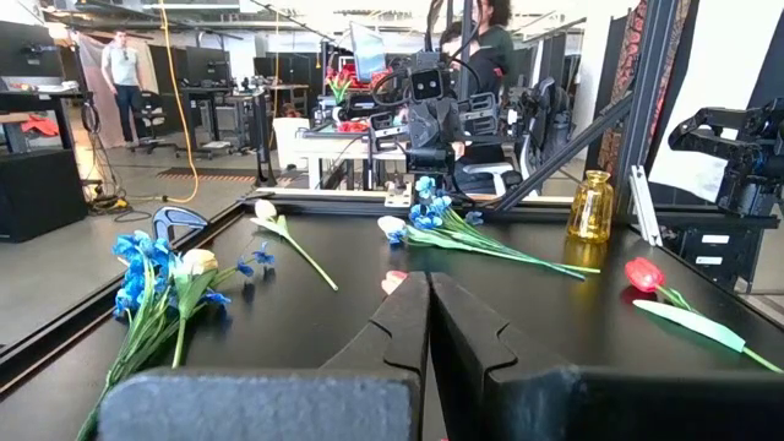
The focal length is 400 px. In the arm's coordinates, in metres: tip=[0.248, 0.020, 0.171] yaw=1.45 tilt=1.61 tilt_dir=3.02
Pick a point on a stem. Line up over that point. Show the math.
Stem: pixel (750, 353)
Spot straight below the gripper: below the image
Gap right in the image ≈ 0.327 m
Gap up in the image ≈ 0.221 m
Image right, in the arm's axes = (cos(yaw), sin(yaw)) = (cos(1.45), sin(1.45)) = (0.121, 0.993)
Image up, in the arm's axes = (-sin(yaw), cos(yaw)) = (-0.993, 0.121)
Move = gap right · image right + gap up · image up = 0.327 · (0.121, 0.993) + 0.221 · (-0.993, 0.121) = (-0.180, 0.351) m
New position = tip + move = (0.248, 0.020) + (-0.180, 0.351) = (0.068, 0.371) m
Distance to move = √((-0.180)² + 0.351²) = 0.394 m
Lined up before moving (within 0.02 m)? 0.394 ≥ 0.02, so no
